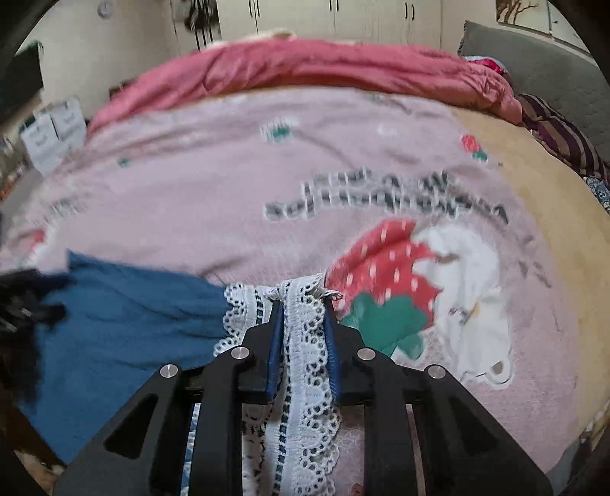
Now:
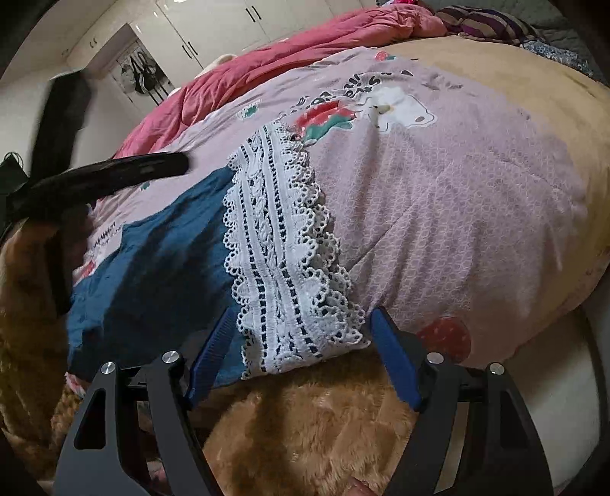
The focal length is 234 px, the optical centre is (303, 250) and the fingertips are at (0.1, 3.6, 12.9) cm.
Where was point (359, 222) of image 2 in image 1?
out of view
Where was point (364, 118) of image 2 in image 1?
[444, 338]
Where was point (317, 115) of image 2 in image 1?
[377, 253]
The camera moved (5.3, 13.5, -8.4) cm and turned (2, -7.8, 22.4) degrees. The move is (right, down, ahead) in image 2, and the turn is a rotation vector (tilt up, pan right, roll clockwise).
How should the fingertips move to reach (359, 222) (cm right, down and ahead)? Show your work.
Same point in image 1: out of view, so can't triangulate
Depth by eye ≈ 12.9 cm
Right of the camera = (x - centre x) × depth / focal length = (359 - 303) × 12.9 / 234 = 3.1 cm
Down from the camera = (y - centre y) × depth / focal length = (222 - 250) × 12.9 / 234 = -1.5 cm
Offset = (right, down, depth) - fingertips = (3.1, -1.5, 12.9) - (0.1, 3.6, 12.9) = (3.0, -5.1, 0.0) cm
Is that point where the fingertips would close? no
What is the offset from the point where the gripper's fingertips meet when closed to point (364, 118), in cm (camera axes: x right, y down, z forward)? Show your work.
Same point in image 1: (444, 338)
Lens distortion: too large to triangulate
Depth by eye ≈ 18.1 cm
Right of the camera ≈ 5.5 cm
Down from the camera ≈ -11.9 cm
Offset = (right, down, depth) - fingertips = (5.5, -11.9, 18.1) - (0.1, 3.6, 12.9) = (5.4, -15.5, 5.2) cm
Is that point where the fingertips would close? no
